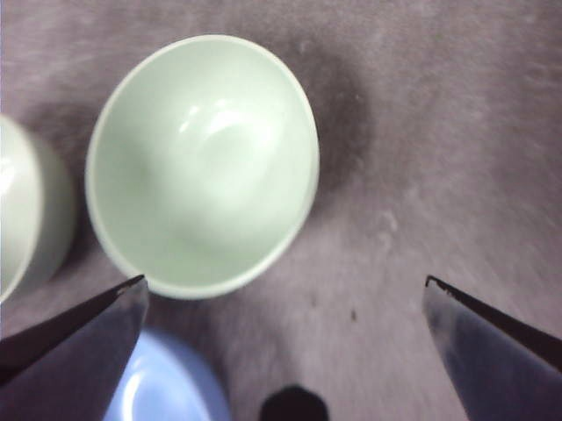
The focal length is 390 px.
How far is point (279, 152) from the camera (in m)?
0.246
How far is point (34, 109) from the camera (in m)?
0.322
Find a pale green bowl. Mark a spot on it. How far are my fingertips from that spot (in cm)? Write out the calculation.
Where the fingertips would meet: at (287, 285), depth ≈ 13.4 cm
Pale green bowl: at (202, 166), depth ≈ 26.4 cm
Forward = object depth − fingertip depth = 26.4 − 13.4 = 13.0 cm
Right of the fingertips ≈ -5.7 cm
Down from the fingertips ≈ -5.5 cm
Distance = √(forward² + right² + down²) = √(13.0² + (-5.7)² + (-5.5)²) = 15.2 cm
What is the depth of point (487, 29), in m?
0.221
